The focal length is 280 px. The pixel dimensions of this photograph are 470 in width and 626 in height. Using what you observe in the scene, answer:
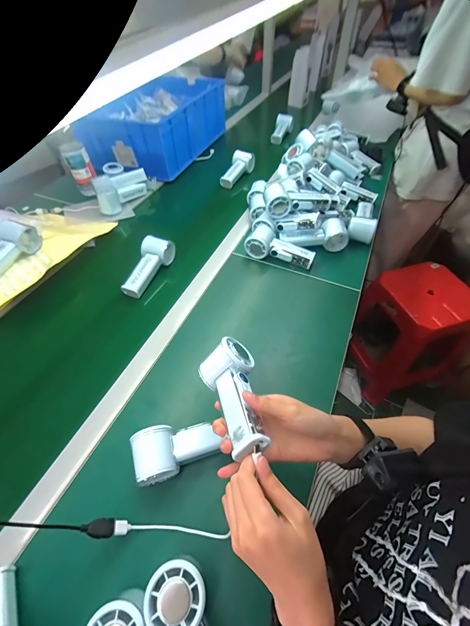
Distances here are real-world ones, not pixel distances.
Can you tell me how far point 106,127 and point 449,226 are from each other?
132.8 centimetres

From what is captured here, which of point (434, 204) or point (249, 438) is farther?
point (434, 204)

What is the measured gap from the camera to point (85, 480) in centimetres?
36.2

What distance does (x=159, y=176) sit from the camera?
2.899ft

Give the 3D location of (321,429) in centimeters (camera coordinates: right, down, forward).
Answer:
(9.4, 12.6, 30.1)

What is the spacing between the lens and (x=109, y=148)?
91.9 centimetres

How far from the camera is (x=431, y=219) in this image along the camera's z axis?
101.3cm

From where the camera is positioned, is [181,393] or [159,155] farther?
[159,155]

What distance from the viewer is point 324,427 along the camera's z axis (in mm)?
302

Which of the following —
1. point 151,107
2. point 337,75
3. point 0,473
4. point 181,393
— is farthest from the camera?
point 337,75

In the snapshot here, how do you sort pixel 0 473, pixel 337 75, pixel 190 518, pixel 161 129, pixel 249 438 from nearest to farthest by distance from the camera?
pixel 249 438 → pixel 190 518 → pixel 0 473 → pixel 161 129 → pixel 337 75

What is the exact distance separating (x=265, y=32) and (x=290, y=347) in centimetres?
167.7

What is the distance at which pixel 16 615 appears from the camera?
289 millimetres

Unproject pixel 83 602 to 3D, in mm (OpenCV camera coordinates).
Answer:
(-173, 331, 318)

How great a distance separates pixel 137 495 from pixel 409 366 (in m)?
1.05

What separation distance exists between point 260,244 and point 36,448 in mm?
700

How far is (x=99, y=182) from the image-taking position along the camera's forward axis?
776 mm

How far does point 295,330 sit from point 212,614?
1.373 ft

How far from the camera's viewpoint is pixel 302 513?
24.6cm

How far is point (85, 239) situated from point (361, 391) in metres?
1.18

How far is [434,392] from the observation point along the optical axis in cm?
107.9

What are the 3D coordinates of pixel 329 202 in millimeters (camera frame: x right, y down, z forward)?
(224, -264, 662)
